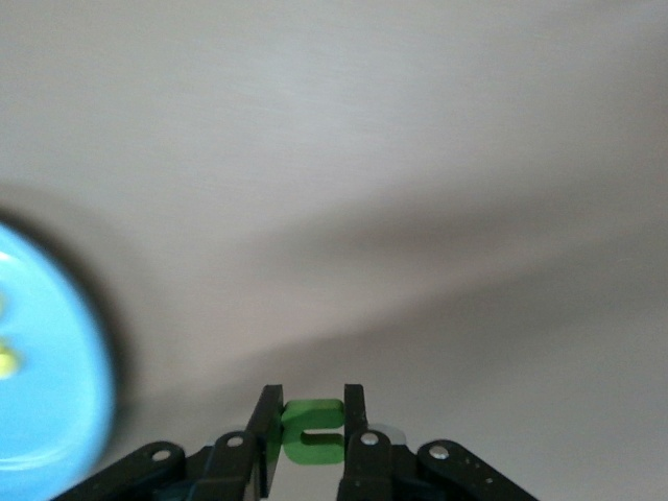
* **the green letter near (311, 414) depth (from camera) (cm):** 14.6
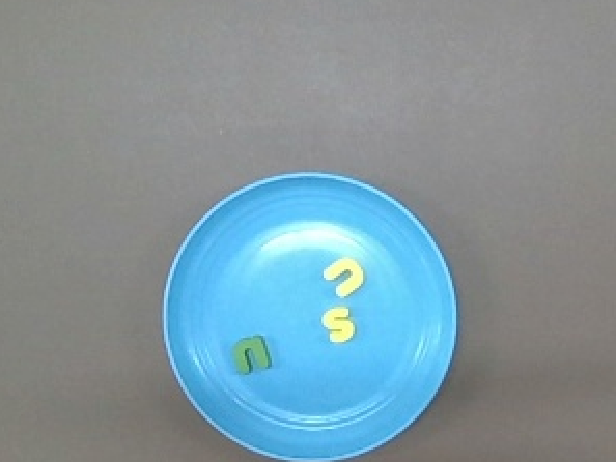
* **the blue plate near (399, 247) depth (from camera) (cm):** 55.3
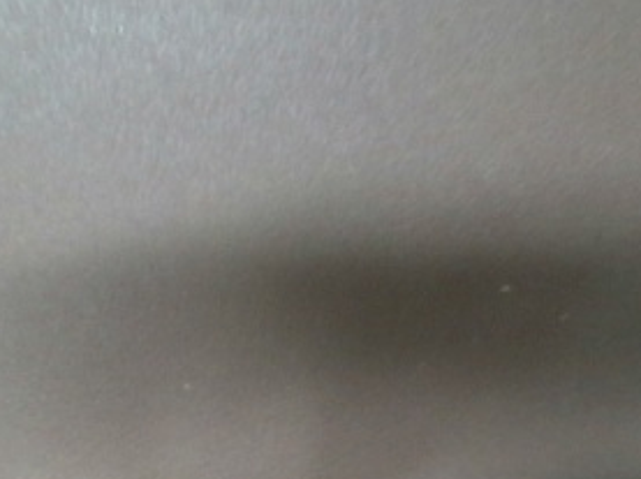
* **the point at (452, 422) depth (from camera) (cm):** 14.7
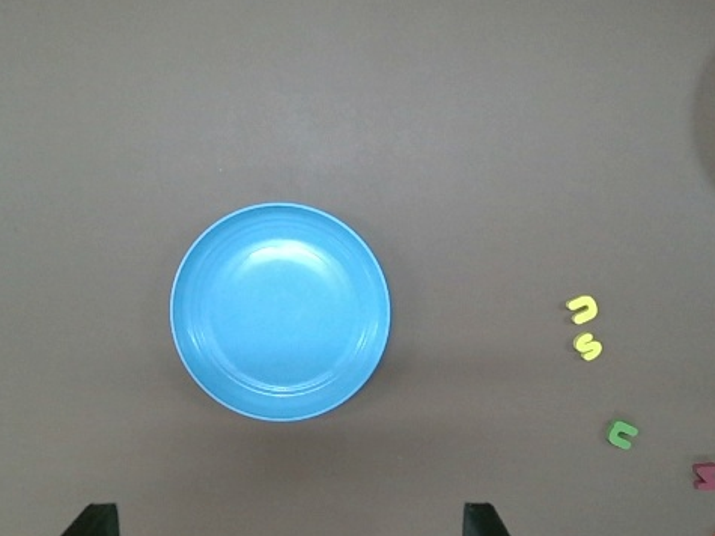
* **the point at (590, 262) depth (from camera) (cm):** 55.1
